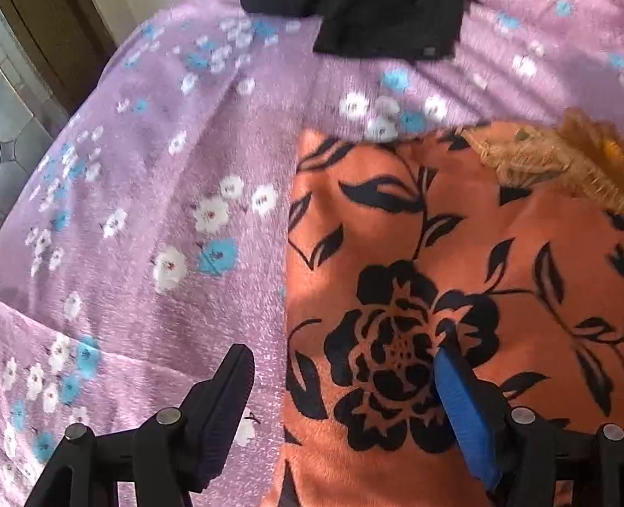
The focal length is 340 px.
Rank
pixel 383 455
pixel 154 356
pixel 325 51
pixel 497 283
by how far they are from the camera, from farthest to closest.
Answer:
1. pixel 325 51
2. pixel 154 356
3. pixel 497 283
4. pixel 383 455

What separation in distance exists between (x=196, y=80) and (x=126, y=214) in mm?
166

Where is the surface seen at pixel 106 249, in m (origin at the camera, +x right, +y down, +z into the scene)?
(-0.143, -0.004, 0.202)

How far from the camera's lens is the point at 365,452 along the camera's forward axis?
0.10 meters

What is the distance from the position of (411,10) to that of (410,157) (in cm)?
21.6

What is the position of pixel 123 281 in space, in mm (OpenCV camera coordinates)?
(-116, 16, 183)

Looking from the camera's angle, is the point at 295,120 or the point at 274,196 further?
the point at 295,120

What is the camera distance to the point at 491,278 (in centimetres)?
12.7

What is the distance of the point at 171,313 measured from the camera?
0.536ft

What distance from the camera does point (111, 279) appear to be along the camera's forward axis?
0.19 meters

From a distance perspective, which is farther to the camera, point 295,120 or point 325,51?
point 325,51

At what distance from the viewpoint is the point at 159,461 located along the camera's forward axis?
0.06 metres

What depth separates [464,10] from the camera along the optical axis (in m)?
0.27

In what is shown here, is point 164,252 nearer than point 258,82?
Yes

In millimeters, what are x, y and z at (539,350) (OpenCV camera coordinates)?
(88, 38, 105)

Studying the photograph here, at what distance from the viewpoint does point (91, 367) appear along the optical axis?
157 mm

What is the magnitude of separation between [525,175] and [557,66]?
19.3 cm

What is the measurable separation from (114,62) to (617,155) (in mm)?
629

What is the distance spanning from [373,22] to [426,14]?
6.0 cm

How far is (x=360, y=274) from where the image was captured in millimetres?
136

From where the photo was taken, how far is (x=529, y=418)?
0.07 meters

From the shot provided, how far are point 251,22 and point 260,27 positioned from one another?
26 mm

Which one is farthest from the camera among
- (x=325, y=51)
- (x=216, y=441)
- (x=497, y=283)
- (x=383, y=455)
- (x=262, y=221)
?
(x=325, y=51)
